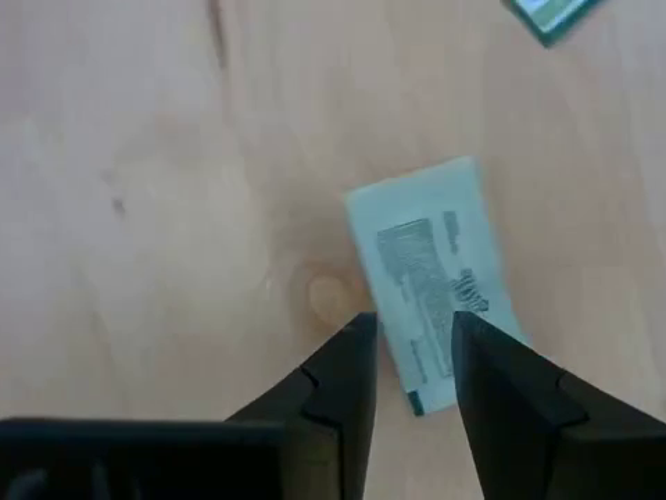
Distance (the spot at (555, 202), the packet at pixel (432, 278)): 3.9 cm
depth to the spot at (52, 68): 11.4 cm
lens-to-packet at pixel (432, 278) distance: 11.7 cm
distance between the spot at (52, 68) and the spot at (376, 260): 9.3 cm
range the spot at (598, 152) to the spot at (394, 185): 5.7 cm
